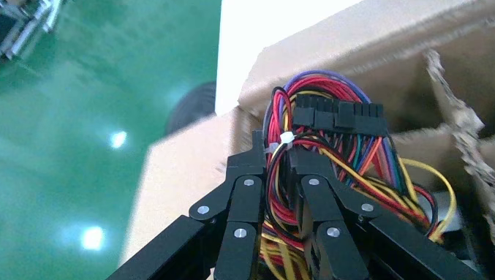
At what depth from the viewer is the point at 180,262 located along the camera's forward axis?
91 mm

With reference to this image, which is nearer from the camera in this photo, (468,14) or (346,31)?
(468,14)

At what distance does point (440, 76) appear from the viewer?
0.21m

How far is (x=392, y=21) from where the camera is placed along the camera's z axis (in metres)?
0.24

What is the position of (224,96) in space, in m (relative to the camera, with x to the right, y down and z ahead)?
(-0.051, -0.099, 0.721)

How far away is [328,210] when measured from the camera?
0.10 metres

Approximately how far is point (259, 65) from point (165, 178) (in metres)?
0.14

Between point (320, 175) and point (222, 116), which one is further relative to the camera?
point (222, 116)

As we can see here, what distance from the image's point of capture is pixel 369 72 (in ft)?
0.82

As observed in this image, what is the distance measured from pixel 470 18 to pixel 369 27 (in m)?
0.07

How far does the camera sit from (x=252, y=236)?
3.66 inches

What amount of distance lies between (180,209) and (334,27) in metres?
0.21

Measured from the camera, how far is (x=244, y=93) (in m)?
0.29

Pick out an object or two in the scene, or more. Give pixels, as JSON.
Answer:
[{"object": "black connector", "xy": [341, 116]}]

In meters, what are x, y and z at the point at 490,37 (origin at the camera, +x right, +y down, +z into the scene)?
(0.171, -0.072, 0.217)

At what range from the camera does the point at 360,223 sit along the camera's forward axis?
0.338 feet

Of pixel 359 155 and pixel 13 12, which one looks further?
pixel 13 12

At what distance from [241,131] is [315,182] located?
0.17 m
